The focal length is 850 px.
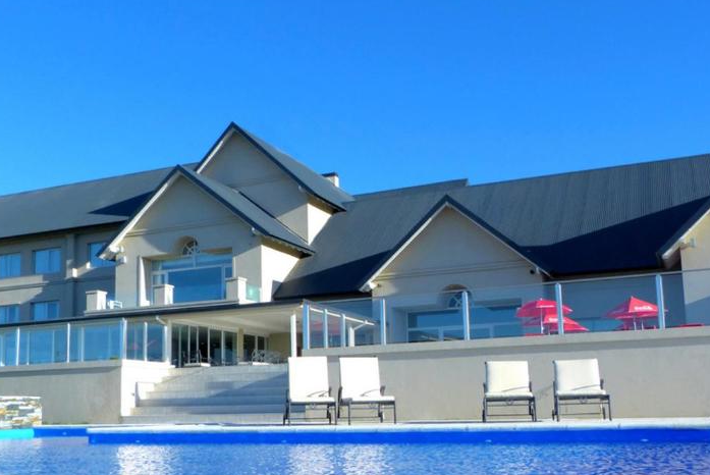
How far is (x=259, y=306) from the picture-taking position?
941 inches

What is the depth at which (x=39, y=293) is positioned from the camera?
3598cm

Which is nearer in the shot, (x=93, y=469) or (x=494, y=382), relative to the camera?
(x=93, y=469)

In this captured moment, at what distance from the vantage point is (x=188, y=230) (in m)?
30.2

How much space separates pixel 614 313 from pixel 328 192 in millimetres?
18396

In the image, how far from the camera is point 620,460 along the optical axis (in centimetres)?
980

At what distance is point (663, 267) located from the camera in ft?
75.5

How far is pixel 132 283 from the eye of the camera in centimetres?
3054

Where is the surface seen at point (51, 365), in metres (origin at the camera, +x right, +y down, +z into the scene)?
(-8.60, 3.62, 23.72)

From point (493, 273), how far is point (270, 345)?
884cm

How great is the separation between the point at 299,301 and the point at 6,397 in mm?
7998

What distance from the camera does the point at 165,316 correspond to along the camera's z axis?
24.8 meters

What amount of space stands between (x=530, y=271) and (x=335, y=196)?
1135 cm

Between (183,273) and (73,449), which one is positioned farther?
(183,273)

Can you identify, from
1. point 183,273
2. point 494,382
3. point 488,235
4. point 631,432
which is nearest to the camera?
point 631,432

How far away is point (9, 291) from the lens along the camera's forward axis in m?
36.8

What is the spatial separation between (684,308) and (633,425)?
487cm

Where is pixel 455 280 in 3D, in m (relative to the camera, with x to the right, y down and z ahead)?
(2.98, 1.28, 25.15)

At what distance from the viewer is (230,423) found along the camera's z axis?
18.0 meters

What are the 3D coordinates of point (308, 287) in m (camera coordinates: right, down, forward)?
(-1.56, 1.68, 28.20)

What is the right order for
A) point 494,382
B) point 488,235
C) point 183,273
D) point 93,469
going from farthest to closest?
point 183,273
point 488,235
point 494,382
point 93,469

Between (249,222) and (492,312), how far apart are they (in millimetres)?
12302

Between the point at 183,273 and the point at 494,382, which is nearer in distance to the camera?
the point at 494,382
